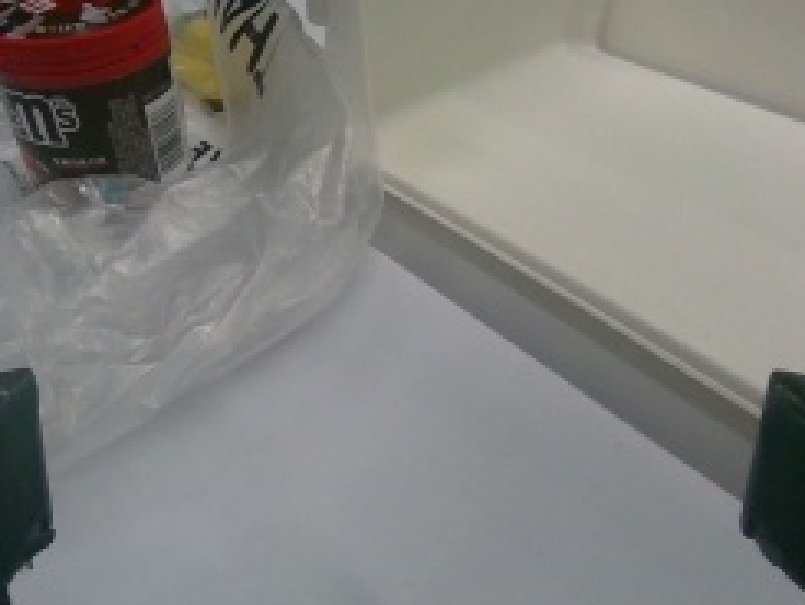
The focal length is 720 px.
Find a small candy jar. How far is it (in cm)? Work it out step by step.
Position in the image: (83, 80)
Edge pixels: (4, 93), (170, 69)
Apparent span = √((170 − 4)² + (93 − 69)²) = 168 px
Real span ≈ 5.7 cm
Depth = focal length × real span / apparent span = 720 × 5.7 / 168 = 24.4 cm
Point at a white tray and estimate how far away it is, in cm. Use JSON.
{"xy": [691, 172], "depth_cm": 29.1}
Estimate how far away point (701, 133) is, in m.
0.311
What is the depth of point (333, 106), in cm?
22.7
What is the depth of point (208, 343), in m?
0.186
